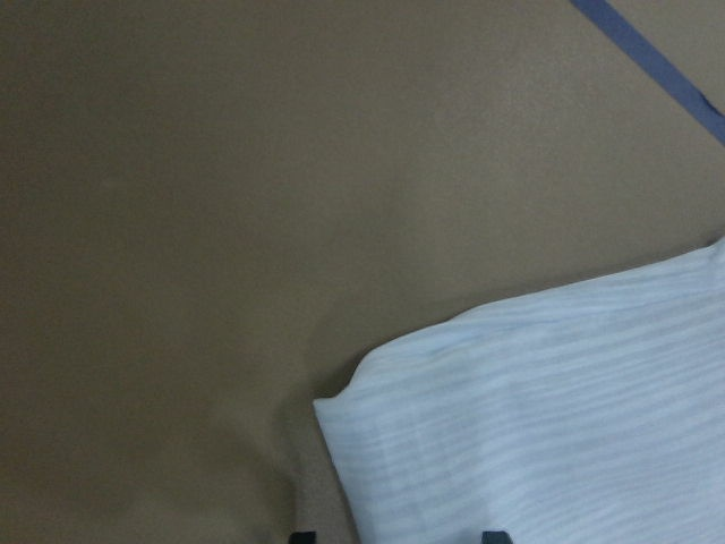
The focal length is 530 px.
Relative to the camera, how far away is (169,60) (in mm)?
140

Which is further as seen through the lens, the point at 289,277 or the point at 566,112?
the point at 566,112

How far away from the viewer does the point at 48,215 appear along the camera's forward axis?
0.133m

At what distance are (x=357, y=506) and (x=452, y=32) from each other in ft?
0.489

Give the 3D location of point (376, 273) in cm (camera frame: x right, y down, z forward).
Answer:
(0.4, 0.0, 16.1)

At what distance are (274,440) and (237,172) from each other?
0.077m

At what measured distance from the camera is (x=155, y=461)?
5.63 inches

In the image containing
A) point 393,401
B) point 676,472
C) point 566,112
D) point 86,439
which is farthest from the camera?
point 676,472

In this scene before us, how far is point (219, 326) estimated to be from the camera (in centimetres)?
14.7

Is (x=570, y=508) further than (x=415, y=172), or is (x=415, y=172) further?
(x=570, y=508)

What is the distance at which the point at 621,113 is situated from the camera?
0.188m

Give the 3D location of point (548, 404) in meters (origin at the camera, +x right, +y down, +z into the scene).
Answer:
(0.064, 0.044, 0.182)

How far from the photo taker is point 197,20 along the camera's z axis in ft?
0.465

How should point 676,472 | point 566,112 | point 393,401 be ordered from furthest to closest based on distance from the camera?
point 676,472, point 566,112, point 393,401

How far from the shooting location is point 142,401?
0.464ft

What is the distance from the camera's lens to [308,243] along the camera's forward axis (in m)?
0.154

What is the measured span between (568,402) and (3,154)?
185 millimetres

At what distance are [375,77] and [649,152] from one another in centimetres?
10.8

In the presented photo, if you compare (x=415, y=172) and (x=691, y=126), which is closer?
(x=415, y=172)

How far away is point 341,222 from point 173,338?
0.057 meters

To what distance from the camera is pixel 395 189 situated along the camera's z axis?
0.162 metres

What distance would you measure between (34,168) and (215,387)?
2.87 inches

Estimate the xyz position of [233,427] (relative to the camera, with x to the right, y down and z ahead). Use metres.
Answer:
(-0.037, 0.043, 0.149)
